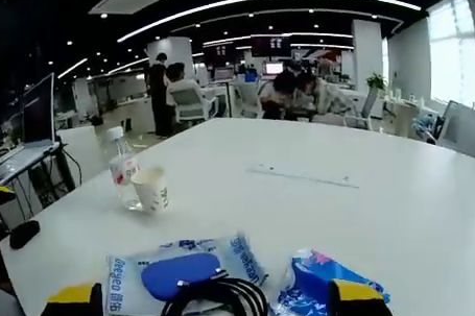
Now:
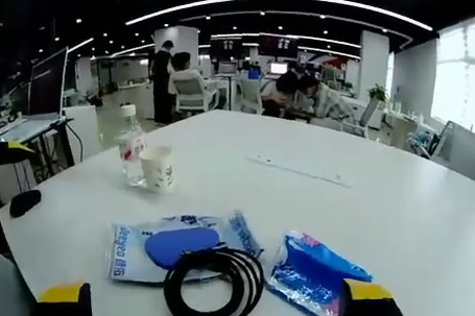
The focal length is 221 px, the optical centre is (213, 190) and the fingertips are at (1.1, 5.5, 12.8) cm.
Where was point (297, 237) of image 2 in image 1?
[304, 257]
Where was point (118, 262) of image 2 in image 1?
[114, 296]
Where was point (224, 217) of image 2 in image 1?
[225, 239]
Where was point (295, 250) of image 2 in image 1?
[304, 273]
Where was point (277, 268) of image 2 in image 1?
[283, 294]
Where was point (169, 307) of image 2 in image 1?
out of view
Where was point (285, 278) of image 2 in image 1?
[293, 305]
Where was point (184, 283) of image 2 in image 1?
out of view
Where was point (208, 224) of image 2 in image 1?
[208, 249]
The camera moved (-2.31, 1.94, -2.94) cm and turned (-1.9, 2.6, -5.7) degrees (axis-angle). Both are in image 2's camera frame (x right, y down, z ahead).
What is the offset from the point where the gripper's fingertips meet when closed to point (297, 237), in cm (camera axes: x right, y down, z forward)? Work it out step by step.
Match in image 1: (304, 257)
Lens distortion: too large to triangulate
Depth ≈ 29.1 cm
Right of the camera ≈ 11.9 cm
Down from the camera ≈ 6.6 cm
From the fingertips = (right, down, depth) - fingertips = (11.9, 6.6, 29.1) - (1.1, 5.5, 12.8) = (10.8, 1.1, 16.3) cm
Would closing now pinch that exact spot? no
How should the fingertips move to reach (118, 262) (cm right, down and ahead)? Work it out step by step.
Match in image 1: (114, 296)
Lens distortion: too large to triangulate
Depth ≈ 27.2 cm
Right of the camera ≈ -13.0 cm
Down from the camera ≈ 9.9 cm
From the fingertips = (right, down, depth) - fingertips = (-13.0, 9.9, 27.2) - (1.1, 5.5, 12.8) = (-14.1, 4.4, 14.4) cm
Would closing now pinch that exact spot? no
